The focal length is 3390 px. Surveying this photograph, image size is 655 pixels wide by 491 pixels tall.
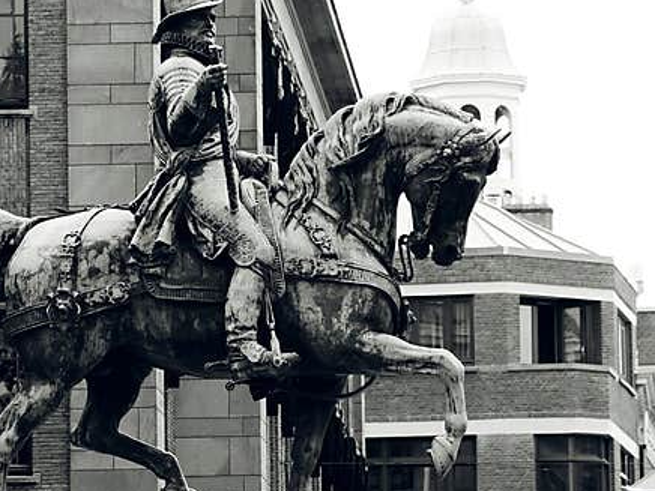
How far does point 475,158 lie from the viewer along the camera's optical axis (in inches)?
928

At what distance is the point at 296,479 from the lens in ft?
78.5

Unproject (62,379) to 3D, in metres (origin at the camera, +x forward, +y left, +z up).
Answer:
(24.01, 1.88, -0.95)

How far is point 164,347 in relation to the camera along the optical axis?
78.3 feet

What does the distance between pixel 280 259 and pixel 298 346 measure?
0.63 m

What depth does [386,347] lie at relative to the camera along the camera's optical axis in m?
23.3

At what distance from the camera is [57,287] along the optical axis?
23895 millimetres

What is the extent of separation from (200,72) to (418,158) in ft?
5.51

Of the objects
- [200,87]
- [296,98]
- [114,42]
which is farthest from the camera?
[296,98]

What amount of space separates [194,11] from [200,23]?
0.36 ft

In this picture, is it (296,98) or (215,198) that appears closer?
(215,198)

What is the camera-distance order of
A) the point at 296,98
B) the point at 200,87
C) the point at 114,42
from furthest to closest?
1. the point at 296,98
2. the point at 114,42
3. the point at 200,87

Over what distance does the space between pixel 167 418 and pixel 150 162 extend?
13.7 ft

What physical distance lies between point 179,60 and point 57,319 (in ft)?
6.69

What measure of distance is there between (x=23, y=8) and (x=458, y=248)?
2413 cm

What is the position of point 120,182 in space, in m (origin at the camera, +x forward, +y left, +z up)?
(47.13, 2.87, 0.88)

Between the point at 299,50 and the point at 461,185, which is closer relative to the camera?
the point at 461,185

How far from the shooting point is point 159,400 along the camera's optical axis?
155 feet

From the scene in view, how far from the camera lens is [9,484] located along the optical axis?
4562 centimetres

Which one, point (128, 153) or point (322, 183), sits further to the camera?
point (128, 153)

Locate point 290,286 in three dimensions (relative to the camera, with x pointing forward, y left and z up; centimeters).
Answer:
(2340, 25, -28)

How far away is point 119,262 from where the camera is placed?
23.9 m

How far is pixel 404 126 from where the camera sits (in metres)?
23.6
